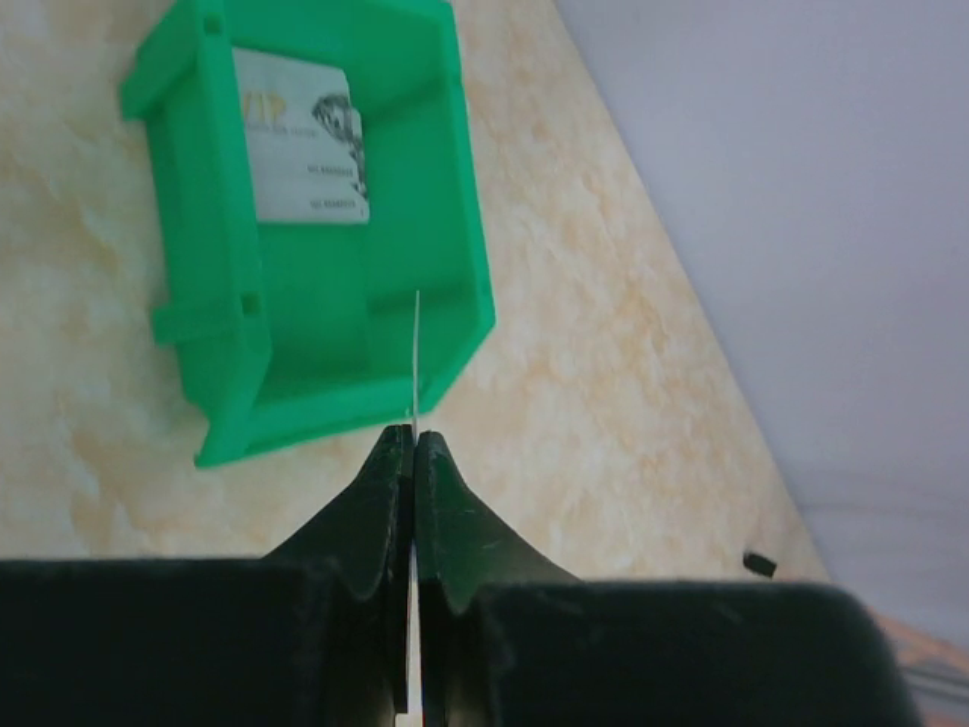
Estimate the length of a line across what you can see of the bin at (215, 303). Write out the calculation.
Physical size ≈ 13.0 cm
Edge pixels: (164, 238), (477, 193)
Apparent size = √((477 − 164)² + (238 − 193)²) = 316 px
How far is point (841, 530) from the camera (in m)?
0.736
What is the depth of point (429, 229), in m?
0.290
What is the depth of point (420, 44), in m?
0.278
